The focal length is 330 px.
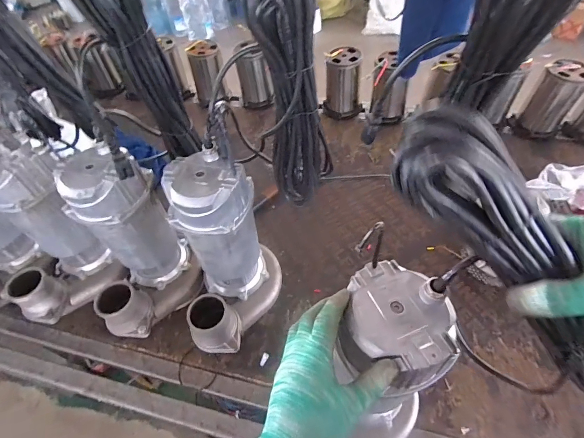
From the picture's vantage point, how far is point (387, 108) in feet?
3.821

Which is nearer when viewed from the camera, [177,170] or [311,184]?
[177,170]

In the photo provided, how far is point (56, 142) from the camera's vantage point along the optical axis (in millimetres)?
683

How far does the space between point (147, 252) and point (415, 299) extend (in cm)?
49.3

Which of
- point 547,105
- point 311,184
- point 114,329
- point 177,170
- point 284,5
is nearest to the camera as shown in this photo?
point 284,5

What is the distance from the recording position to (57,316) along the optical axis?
0.695 metres

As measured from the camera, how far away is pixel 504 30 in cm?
29.5

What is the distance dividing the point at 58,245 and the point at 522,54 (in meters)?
0.837

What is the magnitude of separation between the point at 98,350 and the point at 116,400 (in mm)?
118

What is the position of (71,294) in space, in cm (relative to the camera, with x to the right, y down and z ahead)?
(-49.0, 16.8, 72.7)

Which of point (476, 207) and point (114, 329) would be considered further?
point (114, 329)

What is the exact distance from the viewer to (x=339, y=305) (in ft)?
1.164

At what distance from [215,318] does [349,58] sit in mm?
906

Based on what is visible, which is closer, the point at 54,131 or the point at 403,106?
the point at 54,131

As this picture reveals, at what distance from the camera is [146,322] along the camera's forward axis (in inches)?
26.06

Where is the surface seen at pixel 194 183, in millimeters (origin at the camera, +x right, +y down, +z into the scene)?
(-146, -54, 493)

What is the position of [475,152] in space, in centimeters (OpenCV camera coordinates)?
(13.5, -4.9, 24.6)

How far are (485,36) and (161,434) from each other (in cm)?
183.6

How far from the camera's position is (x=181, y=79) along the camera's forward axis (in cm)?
131.0

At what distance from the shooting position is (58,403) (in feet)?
4.857

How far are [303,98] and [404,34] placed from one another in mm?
303

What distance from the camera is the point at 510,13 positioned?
28.3 cm

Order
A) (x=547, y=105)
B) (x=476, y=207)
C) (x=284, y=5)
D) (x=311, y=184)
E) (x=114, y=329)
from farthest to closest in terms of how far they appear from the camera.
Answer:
(x=547, y=105), (x=114, y=329), (x=311, y=184), (x=284, y=5), (x=476, y=207)
